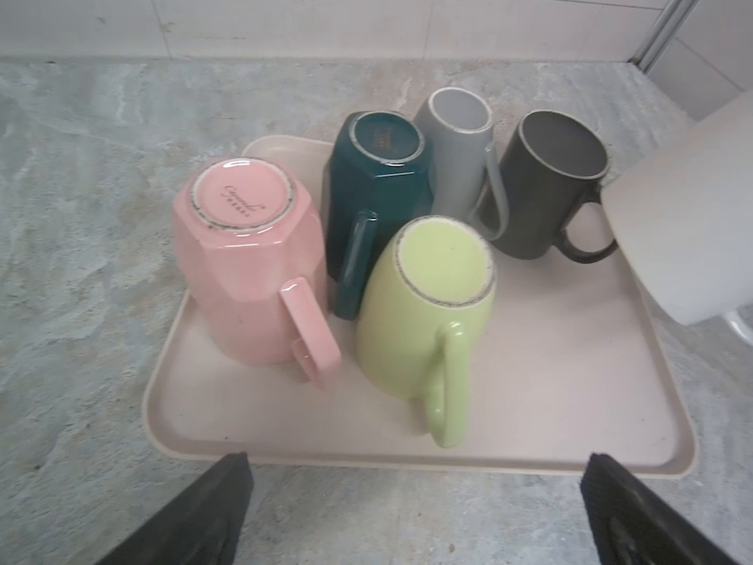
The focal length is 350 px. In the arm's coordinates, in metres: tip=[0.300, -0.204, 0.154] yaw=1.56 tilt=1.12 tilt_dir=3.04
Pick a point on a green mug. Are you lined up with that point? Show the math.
Green mug: at (421, 309)
Where the gripper would land if lowered vertically: (363, 518)
Error right in the picture ≈ 0.013 m
Error up in the picture ≈ 0.075 m
Picture right, in the arm's axes = (cos(yaw), sin(yaw)) = (cos(1.56), sin(1.56)) = (0.011, 1.000)
Picture up, in the arm's axes = (-sin(yaw), cos(yaw)) = (-1.000, 0.011)
Move = error right × picture right + error up × picture up = 0.013 × (0.011, 1.000) + 0.075 × (-1.000, 0.011) = (-0.075, 0.014) m
Target = tip + move = (0.300, -0.204) + (-0.075, 0.014) = (0.225, -0.190) m
Length of the move = √((-0.075)² + 0.014²) = 0.076 m
Lined up (within 0.02 m)? 0.076 ≥ 0.02, so no
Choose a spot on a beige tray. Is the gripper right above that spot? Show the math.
Beige tray: at (558, 397)
Where the gripper would land if lowered vertically: (363, 518)
Error right in the picture ≈ 0.143 m
Error up in the picture ≈ 0.074 m
Picture right, in the arm's axes = (cos(yaw), sin(yaw)) = (cos(1.56), sin(1.56)) = (0.011, 1.000)
Picture up, in the arm's axes = (-sin(yaw), cos(yaw)) = (-1.000, 0.011)
Move = error right × picture right + error up × picture up = 0.143 × (0.011, 1.000) + 0.074 × (-1.000, 0.011) = (-0.072, 0.144) m
Target = tip + move = (0.300, -0.204) + (-0.072, 0.144) = (0.228, -0.060) m
Length of the move = √((-0.072)² + 0.144²) = 0.161 m
Lined up (within 0.02 m)? 0.161 ≥ 0.02, so no
